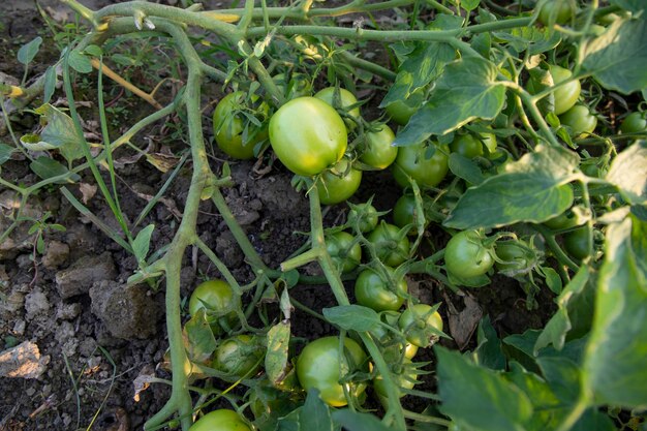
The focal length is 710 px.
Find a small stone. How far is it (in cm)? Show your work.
Location: (85, 274)
Edge pixels: (58, 288), (113, 262)
Size in pixels = √((113 − 58)² + (288 − 262)²) = 61 px
Physical size ≈ 5.4 cm
Distance = focal length × physical size ÷ size in pixels = 710 × 5.4 ÷ 61 = 62.9 cm
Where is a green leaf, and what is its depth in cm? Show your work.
Location: (520, 192)
Edge pixels: (445, 225), (578, 163)
Size in pixels = √((578 − 445)² + (225 − 163)²) = 147 px
Physical size ≈ 9.0 cm
Distance = focal length × physical size ÷ size in pixels = 710 × 9.0 ÷ 147 = 43.5 cm
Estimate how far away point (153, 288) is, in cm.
62.5
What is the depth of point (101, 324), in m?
0.625
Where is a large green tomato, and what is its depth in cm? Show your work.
Location: (308, 135)
Edge pixels: (279, 109), (336, 161)
Size in pixels = √((336 − 279)² + (161 − 109)²) = 77 px
Physical size ≈ 6.1 cm
Distance = focal length × physical size ÷ size in pixels = 710 × 6.1 ÷ 77 = 56.2 cm
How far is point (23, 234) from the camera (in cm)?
64.4
